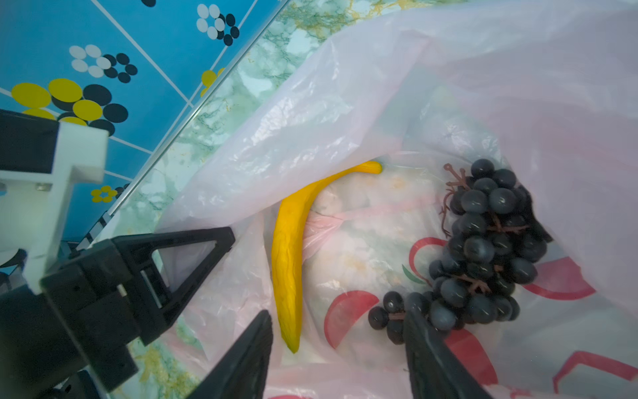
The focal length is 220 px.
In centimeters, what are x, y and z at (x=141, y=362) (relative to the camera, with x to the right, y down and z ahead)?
(-22.2, 18.1, 25.9)

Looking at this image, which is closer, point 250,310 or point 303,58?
point 250,310

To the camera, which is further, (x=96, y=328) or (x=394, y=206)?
(x=394, y=206)

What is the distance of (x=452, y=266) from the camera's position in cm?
18.1

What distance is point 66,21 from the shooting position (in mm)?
263

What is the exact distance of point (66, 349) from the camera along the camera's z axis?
0.110 metres

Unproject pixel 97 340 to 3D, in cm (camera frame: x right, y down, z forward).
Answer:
(-11.7, 6.8, 11.2)

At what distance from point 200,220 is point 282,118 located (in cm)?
11.2

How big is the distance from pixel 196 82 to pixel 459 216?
0.441 metres

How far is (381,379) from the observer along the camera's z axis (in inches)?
7.75

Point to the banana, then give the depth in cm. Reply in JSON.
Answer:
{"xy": [290, 263], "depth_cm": 21.1}

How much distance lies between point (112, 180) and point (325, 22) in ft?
1.388

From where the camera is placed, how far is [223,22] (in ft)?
1.209

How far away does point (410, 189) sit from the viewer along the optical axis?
23.6 cm

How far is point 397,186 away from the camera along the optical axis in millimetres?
239

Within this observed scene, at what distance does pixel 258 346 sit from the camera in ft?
0.269

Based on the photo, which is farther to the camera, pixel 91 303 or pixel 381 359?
pixel 381 359

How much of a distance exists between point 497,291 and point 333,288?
0.136 meters
